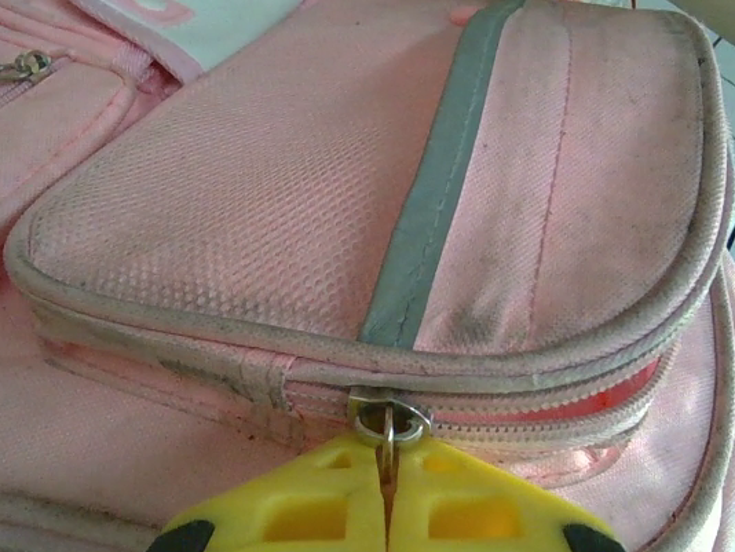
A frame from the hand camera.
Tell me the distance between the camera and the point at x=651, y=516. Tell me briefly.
Depth: 4.6 inches.
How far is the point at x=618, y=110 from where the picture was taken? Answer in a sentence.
It's roughly 5.2 inches from the lens.
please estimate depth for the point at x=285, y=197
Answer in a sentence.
The depth is 4.8 inches.
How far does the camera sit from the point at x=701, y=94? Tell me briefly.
Roughly 5.2 inches from the viewpoint.
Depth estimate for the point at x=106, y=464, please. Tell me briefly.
Approximately 4.5 inches.
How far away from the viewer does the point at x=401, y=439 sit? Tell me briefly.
Roughly 3.4 inches.
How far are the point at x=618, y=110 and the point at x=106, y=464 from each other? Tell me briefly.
Approximately 5.7 inches.
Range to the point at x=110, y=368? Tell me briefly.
Estimated at 4.7 inches.
